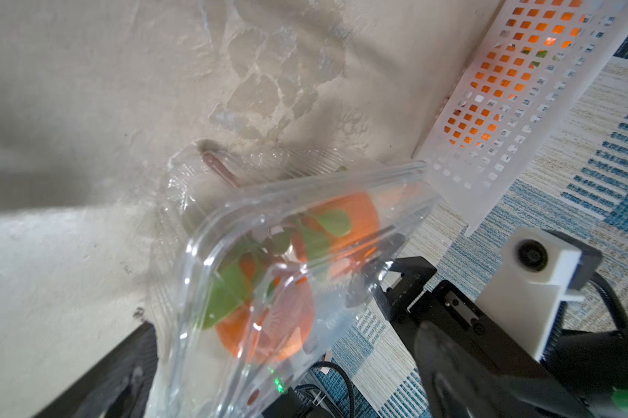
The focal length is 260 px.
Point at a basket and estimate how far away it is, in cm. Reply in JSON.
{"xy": [467, 192], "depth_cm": 30.4}
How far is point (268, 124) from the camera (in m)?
0.14
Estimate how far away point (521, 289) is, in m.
0.21
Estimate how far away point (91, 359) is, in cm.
14.2
